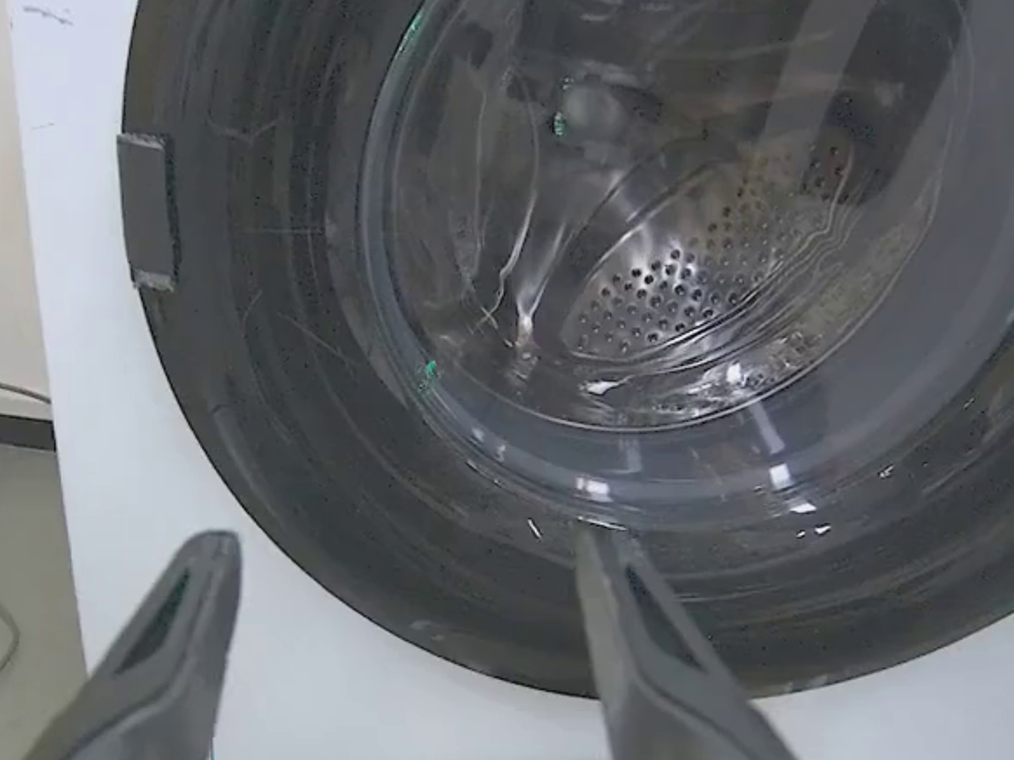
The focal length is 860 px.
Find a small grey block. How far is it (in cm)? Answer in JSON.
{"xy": [148, 232], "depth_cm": 35.7}
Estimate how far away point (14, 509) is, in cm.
97.8
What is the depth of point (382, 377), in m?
0.428
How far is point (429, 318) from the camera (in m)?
0.439
